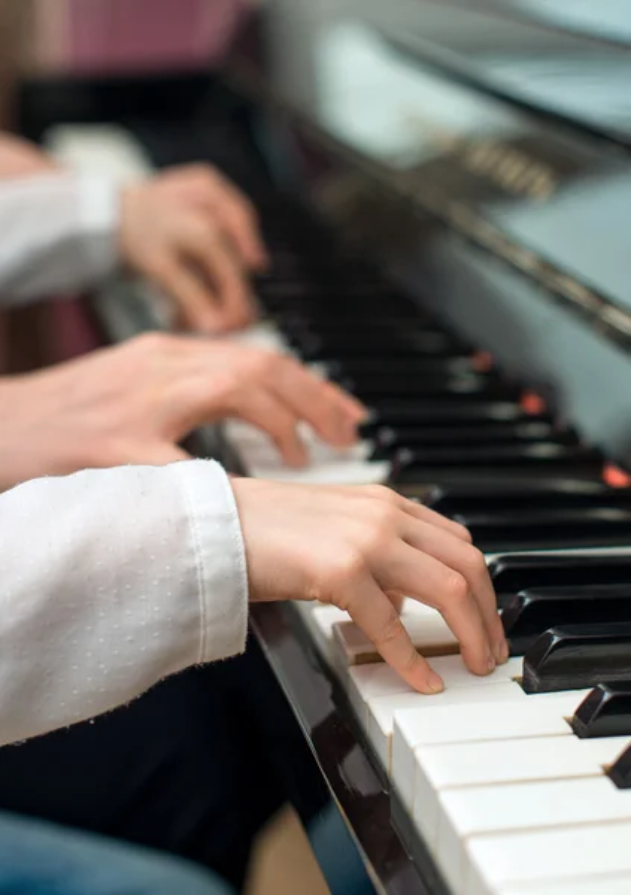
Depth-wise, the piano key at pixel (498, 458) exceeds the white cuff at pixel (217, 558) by 16.0 cm.
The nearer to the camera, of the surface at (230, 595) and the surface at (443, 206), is the surface at (230, 595).
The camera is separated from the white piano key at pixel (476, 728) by 56.9 cm.
